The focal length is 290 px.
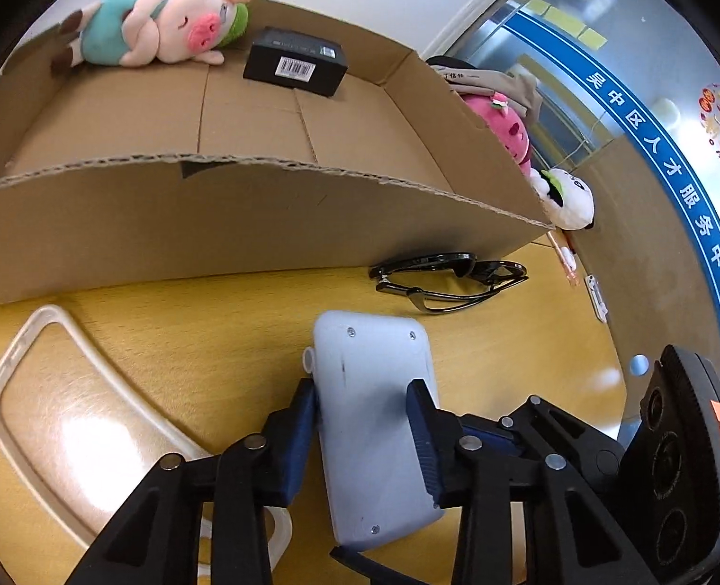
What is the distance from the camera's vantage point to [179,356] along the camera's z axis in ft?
0.35

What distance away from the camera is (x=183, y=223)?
78 millimetres

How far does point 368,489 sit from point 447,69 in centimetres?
69.7

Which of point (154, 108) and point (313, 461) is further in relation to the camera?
point (154, 108)

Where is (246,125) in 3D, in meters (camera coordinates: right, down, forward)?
(-0.085, -0.128, 0.182)

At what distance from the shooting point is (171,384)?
0.10 meters

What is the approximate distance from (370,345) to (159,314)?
97 millimetres

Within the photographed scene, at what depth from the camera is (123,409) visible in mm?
81

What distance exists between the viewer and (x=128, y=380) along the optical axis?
8.8 cm

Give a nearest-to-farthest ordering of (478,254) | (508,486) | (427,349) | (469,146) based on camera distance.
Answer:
(508,486)
(427,349)
(478,254)
(469,146)

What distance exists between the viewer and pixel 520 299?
0.919 feet

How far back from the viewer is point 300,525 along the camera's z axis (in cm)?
9.4

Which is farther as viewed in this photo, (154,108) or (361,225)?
(154,108)

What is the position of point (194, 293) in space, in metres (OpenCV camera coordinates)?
(-0.078, -0.001, 0.121)

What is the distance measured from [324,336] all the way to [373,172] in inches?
6.62

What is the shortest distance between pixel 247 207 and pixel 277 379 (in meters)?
0.08

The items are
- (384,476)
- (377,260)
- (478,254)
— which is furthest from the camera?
(478,254)

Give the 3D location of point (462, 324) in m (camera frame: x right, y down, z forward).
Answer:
(0.077, 0.023, 0.207)

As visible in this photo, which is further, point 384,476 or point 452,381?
point 452,381

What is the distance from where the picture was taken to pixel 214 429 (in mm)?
99

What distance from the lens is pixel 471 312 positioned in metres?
0.22

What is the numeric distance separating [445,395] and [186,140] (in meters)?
0.24

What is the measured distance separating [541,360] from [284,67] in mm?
390
